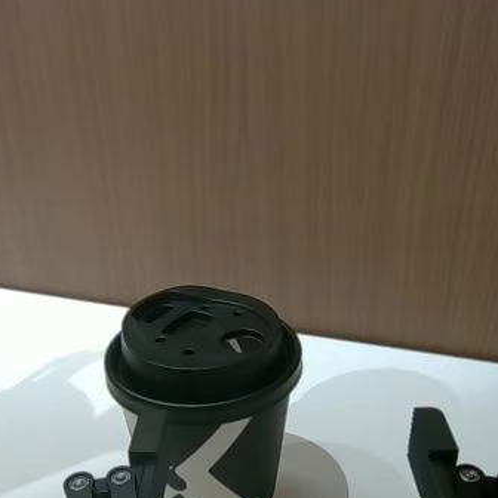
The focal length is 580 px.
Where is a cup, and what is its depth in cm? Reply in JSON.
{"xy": [202, 357], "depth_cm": 24.3}
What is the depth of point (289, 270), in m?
0.446
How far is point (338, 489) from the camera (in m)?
0.319
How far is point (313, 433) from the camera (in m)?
0.360
